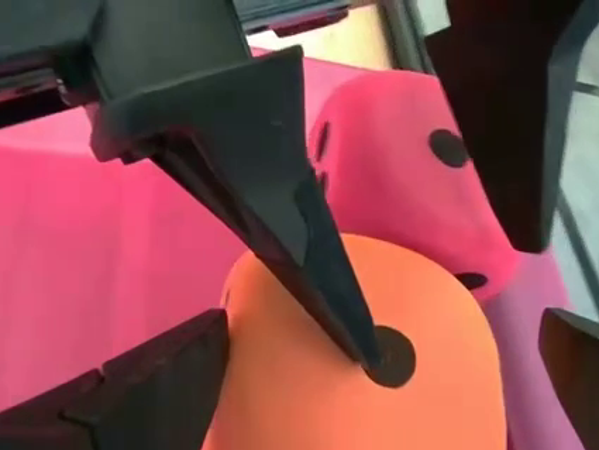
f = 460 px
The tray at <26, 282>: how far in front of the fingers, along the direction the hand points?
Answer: 62 mm forward.
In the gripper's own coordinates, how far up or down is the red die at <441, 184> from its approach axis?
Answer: Looks like 22 mm up.
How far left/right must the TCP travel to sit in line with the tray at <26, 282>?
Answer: Best guess: 133 mm to the left.
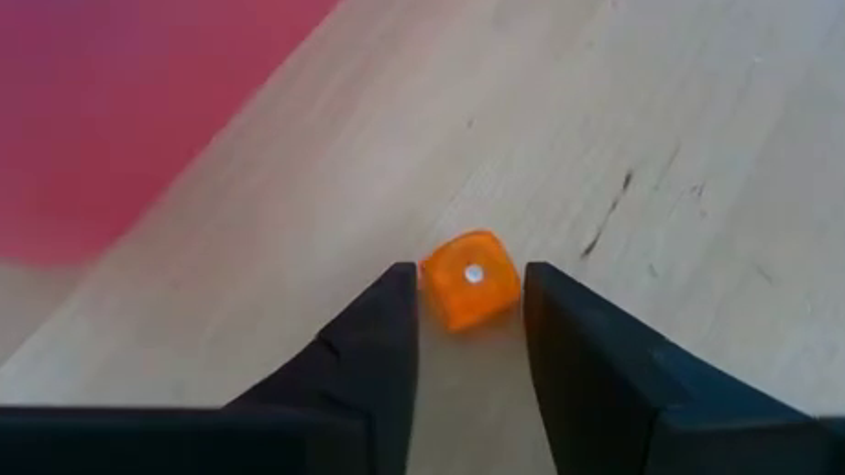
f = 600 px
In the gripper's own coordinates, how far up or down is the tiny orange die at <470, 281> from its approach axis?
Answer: Looks like 2 mm up.
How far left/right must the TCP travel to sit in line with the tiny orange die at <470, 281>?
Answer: Best guess: 1 mm to the right.
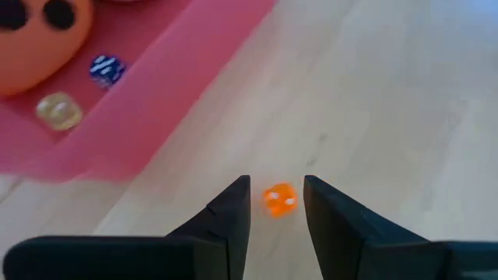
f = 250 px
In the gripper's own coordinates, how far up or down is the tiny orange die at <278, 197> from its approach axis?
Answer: Looks like 18 mm down.
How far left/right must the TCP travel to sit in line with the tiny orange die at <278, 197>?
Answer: Best guess: 4 mm to the right.
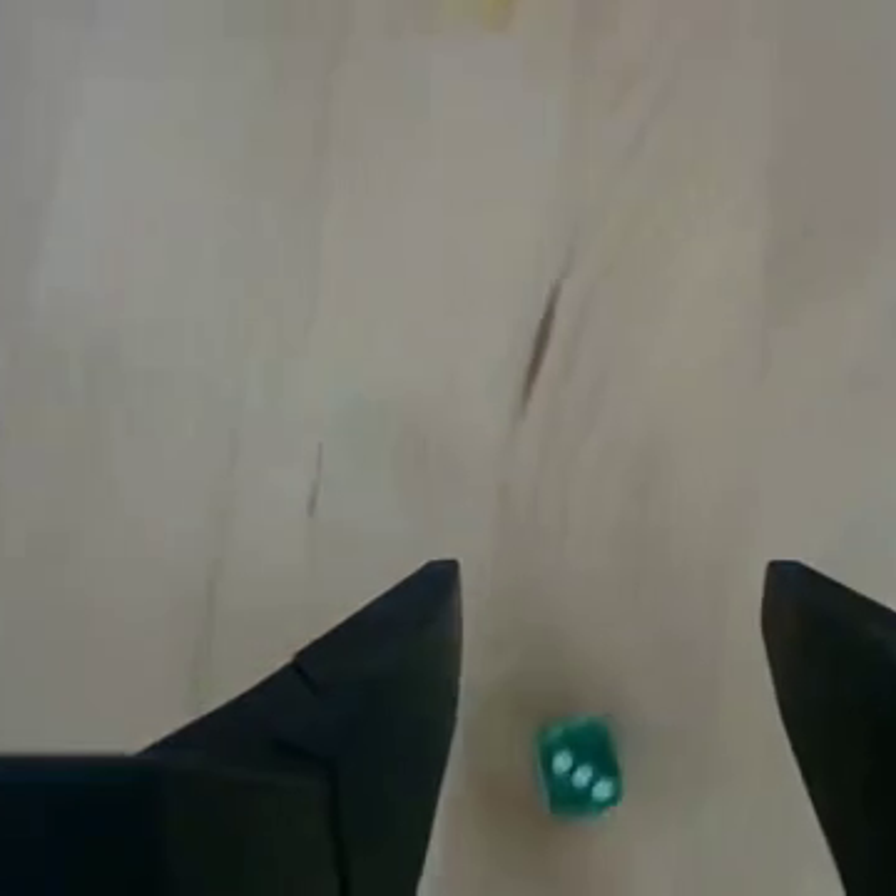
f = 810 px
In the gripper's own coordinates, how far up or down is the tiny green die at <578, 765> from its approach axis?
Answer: Looks like 56 mm down.
